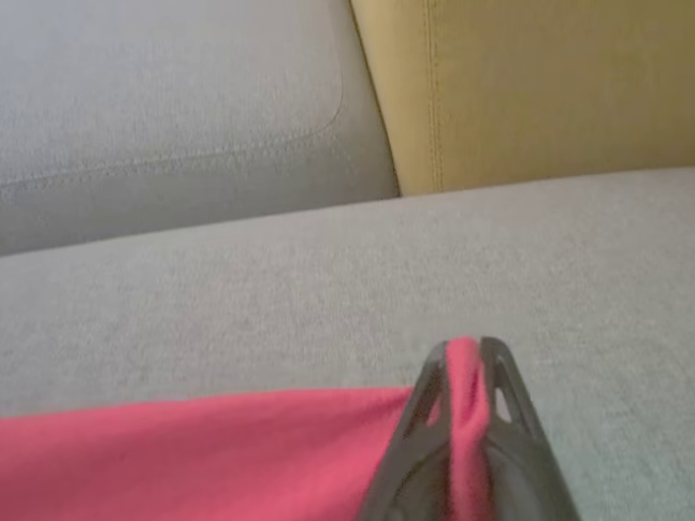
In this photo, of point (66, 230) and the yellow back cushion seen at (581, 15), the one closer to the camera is the yellow back cushion seen at (581, 15).
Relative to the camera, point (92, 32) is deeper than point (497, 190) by 10 inches.
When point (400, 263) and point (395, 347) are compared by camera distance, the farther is point (400, 263).
